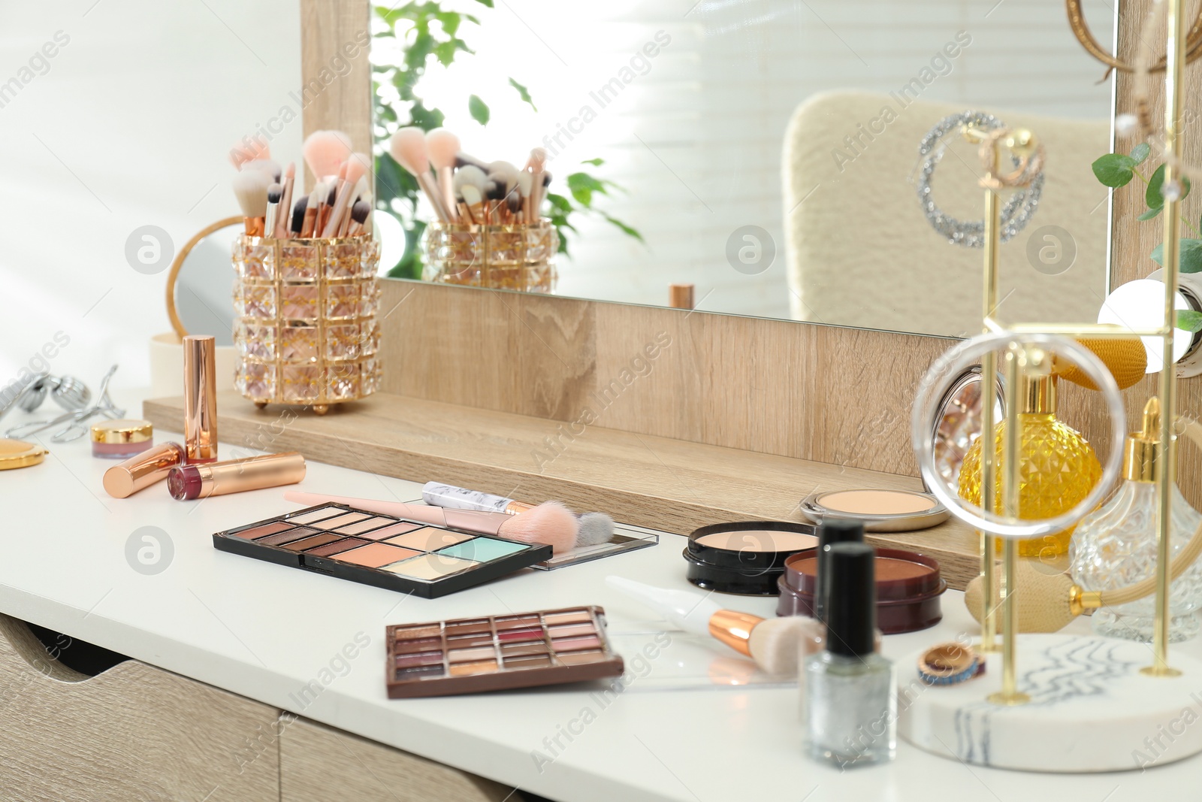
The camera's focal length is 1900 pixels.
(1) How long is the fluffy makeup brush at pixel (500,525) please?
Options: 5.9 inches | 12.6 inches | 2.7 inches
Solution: 5.9 inches
